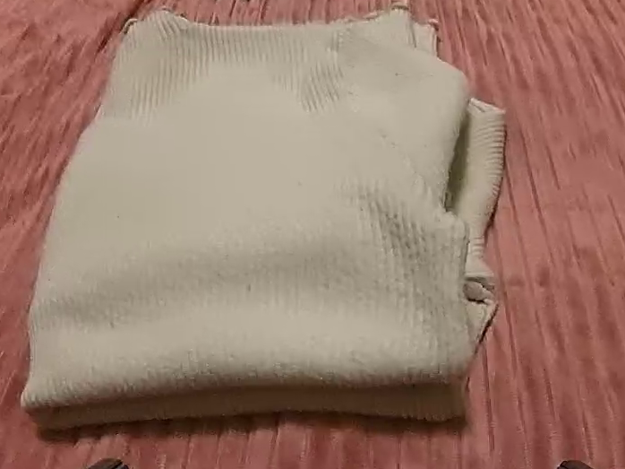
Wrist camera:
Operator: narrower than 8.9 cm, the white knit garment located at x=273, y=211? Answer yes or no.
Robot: no
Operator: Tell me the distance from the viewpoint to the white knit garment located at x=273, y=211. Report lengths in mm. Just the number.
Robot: 282
